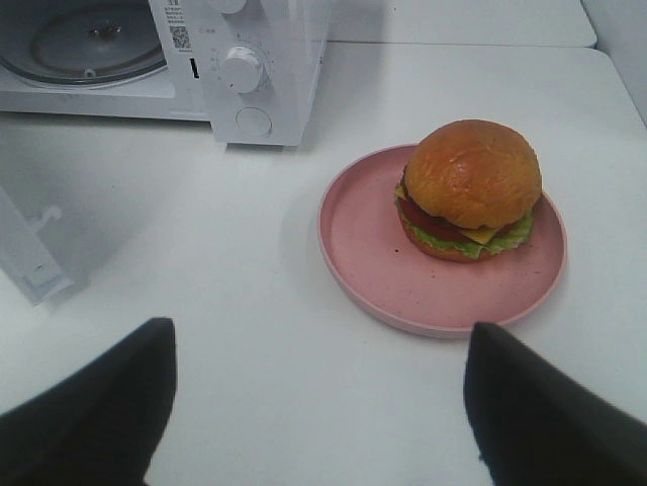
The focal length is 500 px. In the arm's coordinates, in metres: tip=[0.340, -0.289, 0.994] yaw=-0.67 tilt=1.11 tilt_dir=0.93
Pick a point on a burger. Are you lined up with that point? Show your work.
Burger: at (470, 188)
Spot straight below the gripper: below the picture
Gap right in the picture ≈ 0.108 m
Gap up in the picture ≈ 0.217 m
Picture right, in the arm's axes = (cos(yaw), sin(yaw)) = (cos(-0.67), sin(-0.67)) = (0.784, -0.621)
Picture up, in the arm's axes = (-sin(yaw), cos(yaw)) = (0.621, 0.784)
Move = gap right · picture right + gap up · picture up = 0.108 · (0.784, -0.621) + 0.217 · (0.621, 0.784) = (0.219, 0.103) m
Target = tip + move = (0.340, -0.289) + (0.219, 0.103) = (0.559, -0.186) m
Length of the move = √(0.219² + 0.103²) = 0.242 m
Lined up (within 0.02 m)? 0.242 ≥ 0.02, so no
